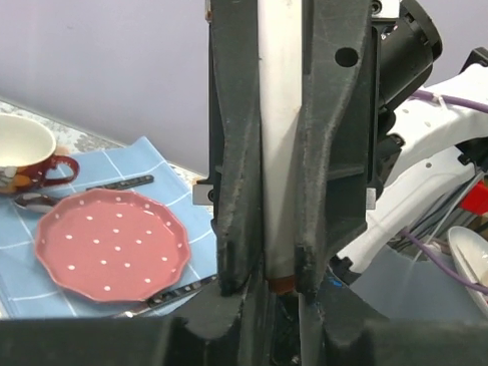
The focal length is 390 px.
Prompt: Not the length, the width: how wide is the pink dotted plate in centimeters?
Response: roughly 19.2 centimetres

